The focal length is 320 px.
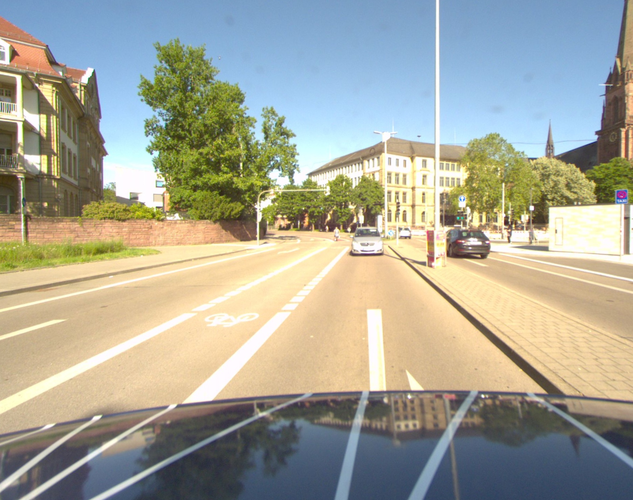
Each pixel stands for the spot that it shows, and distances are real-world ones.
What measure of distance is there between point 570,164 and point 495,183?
18943 millimetres

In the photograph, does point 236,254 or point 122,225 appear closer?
point 236,254

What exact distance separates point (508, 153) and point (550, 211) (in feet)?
167

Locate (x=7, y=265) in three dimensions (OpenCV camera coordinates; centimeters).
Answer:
(-1156, 53, 1442)

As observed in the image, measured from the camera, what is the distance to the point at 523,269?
450 inches

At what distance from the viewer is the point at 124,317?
23.7ft

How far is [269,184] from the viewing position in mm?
37189

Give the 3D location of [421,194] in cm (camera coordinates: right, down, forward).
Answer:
(2648, -1374, 7594)

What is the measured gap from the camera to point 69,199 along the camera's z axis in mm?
38192

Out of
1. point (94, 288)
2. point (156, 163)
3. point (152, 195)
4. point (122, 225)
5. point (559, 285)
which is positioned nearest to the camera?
point (559, 285)

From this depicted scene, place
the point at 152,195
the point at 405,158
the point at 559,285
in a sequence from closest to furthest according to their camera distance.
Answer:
the point at 559,285 → the point at 405,158 → the point at 152,195

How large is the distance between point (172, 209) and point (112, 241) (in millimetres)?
42060

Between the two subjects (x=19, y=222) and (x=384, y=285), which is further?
(x=19, y=222)

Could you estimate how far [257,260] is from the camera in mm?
17962

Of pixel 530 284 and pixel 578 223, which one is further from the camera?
pixel 578 223

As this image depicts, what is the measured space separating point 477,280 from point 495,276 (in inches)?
76.1

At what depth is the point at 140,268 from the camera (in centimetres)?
1505

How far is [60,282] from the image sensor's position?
11916 millimetres

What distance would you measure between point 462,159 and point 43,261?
227ft

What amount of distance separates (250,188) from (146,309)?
2774 centimetres

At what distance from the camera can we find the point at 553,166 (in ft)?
188

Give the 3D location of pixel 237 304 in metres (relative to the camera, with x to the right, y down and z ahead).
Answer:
(-1.70, 1.22, 7.78)

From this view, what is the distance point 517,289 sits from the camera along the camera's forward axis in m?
7.63
